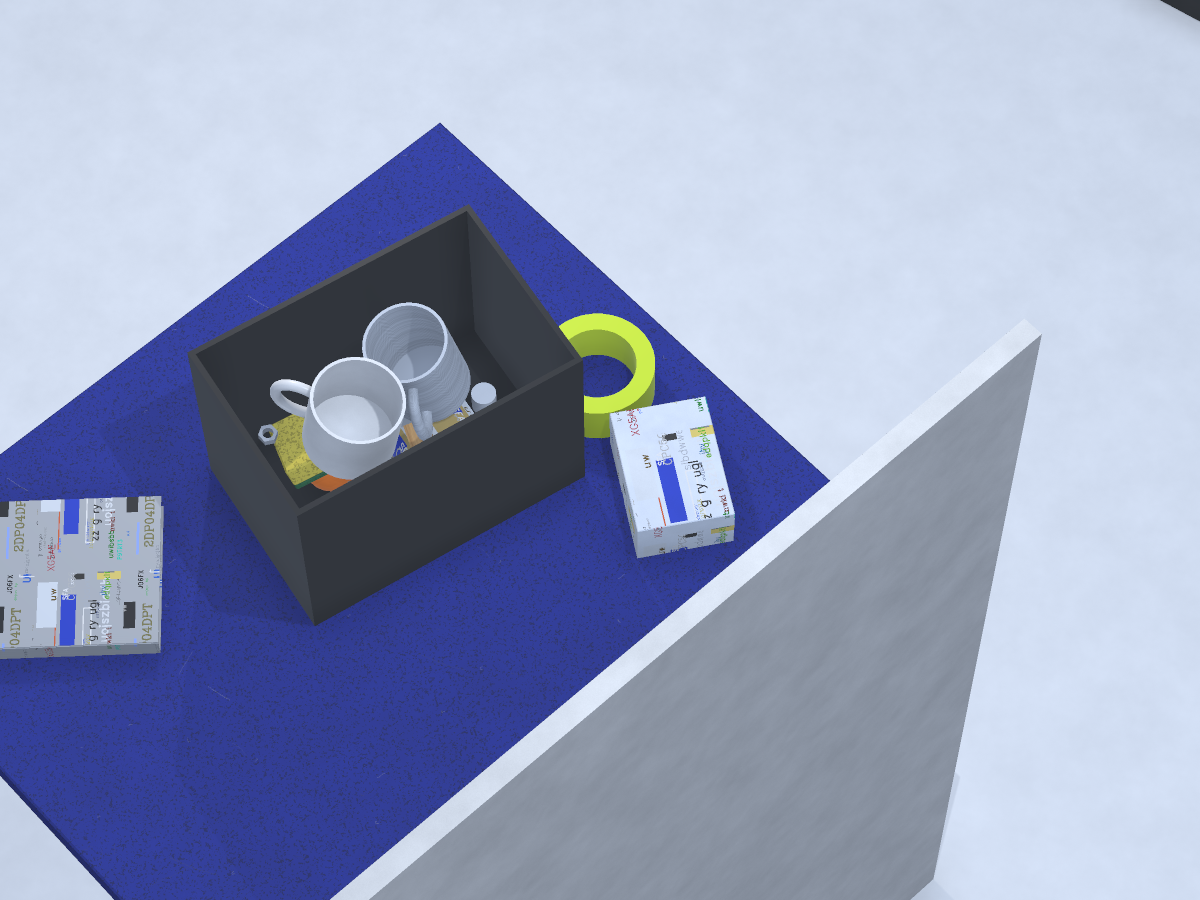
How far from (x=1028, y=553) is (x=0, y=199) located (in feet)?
4.333

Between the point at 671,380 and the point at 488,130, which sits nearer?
the point at 671,380

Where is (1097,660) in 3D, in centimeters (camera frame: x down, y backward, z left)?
(23.9, -413.3, -56.5)

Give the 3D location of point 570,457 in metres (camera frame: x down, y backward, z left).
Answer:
(0.007, -3.448, 0.028)

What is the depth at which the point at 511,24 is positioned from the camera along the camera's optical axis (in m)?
4.566

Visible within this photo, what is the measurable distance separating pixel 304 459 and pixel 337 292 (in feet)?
0.519

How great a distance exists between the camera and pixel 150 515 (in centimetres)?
345.4

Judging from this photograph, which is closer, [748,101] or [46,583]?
[46,583]

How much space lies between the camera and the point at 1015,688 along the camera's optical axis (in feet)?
13.506

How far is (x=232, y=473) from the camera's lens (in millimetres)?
3410

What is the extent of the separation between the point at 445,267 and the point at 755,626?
0.636 metres

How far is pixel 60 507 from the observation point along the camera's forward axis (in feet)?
11.348

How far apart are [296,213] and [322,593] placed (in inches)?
44.93

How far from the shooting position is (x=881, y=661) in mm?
3291

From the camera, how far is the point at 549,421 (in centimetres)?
336.4

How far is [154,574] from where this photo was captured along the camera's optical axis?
3.424m

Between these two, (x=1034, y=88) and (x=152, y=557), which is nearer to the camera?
(x=152, y=557)

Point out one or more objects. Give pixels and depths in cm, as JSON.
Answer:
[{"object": "cap", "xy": [482, 396], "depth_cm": 351.2}]
